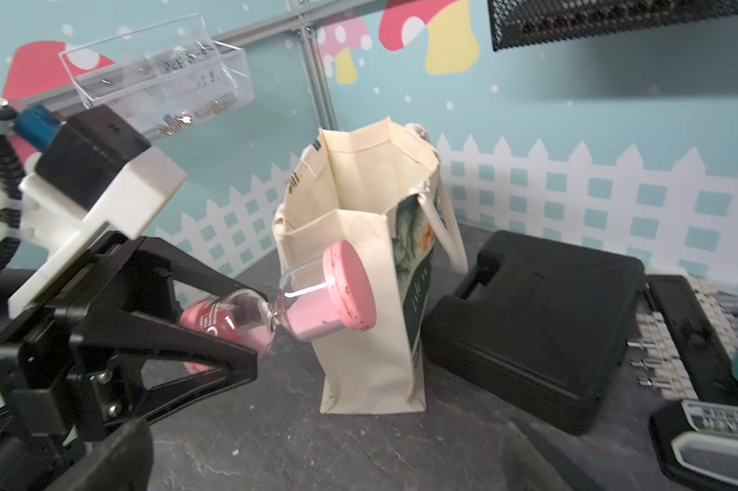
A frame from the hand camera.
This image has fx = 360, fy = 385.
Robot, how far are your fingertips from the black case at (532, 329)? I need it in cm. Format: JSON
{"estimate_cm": 39.3}
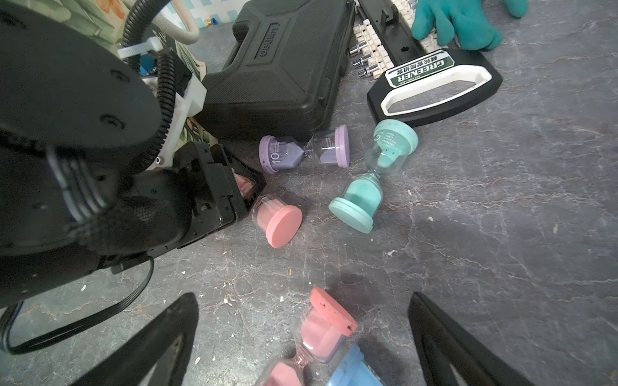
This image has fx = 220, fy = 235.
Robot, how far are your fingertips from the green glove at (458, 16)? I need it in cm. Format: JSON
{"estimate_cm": 35.0}
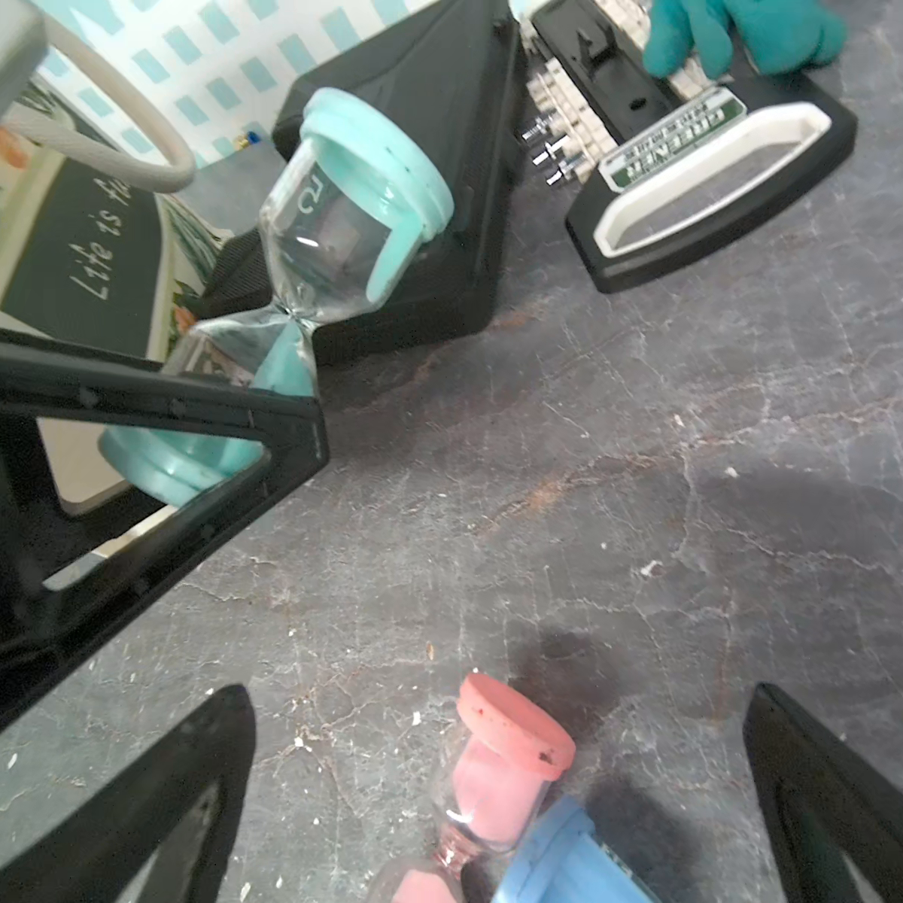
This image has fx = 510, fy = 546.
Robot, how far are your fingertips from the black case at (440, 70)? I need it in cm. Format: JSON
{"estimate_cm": 33.1}
